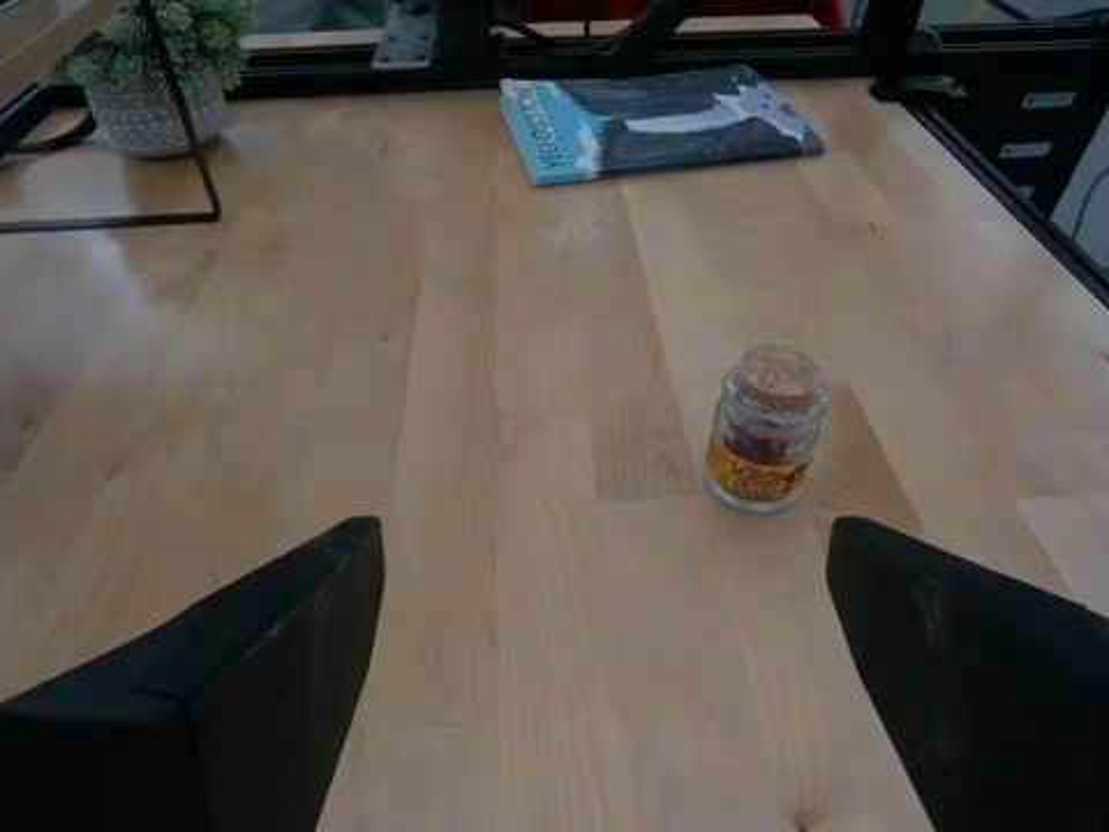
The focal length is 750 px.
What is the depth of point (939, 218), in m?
0.469
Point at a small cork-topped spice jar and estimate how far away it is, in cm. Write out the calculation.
Position in the image: (775, 400)
Endpoints: (746, 508), (786, 347)
Size in the image = √((786 - 746)² + (508 - 347)²) = 166 px
True size ≈ 6.5 cm
Depth = focal length · true size / size in the image = 750 · 6.5 / 166 = 29.4 cm
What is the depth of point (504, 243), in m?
0.456
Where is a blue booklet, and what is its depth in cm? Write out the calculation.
Position in the image: (708, 116)
Endpoints: (513, 134), (801, 116)
Size in the image = √((801 - 513)² + (134 - 116)²) = 289 px
True size ≈ 21.9 cm
Depth = focal length · true size / size in the image = 750 · 21.9 / 289 = 56.8 cm
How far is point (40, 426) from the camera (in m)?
0.346
